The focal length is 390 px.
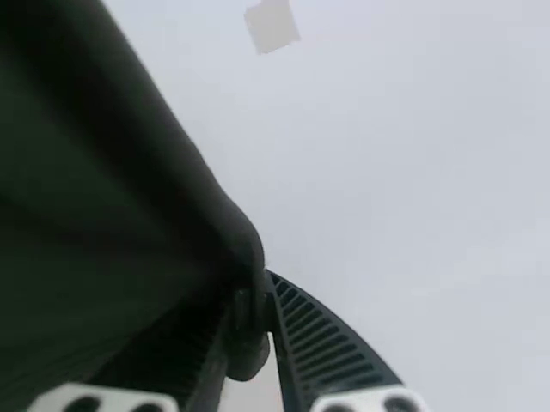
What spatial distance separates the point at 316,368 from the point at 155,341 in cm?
3.8

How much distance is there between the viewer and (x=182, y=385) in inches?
3.16

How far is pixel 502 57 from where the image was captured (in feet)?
0.952

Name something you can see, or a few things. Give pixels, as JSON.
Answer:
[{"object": "shirt", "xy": [104, 215]}]

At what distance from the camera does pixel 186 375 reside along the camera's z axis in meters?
0.083

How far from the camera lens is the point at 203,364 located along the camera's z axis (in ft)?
0.285

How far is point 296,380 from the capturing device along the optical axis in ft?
0.272

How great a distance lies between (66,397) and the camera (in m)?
0.070

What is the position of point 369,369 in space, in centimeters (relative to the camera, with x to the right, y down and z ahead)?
(1.9, 3.6, 8.6)

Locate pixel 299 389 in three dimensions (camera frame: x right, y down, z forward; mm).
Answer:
(3, 38, 81)

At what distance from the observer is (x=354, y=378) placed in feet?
0.274

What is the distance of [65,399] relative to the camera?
7.0 cm
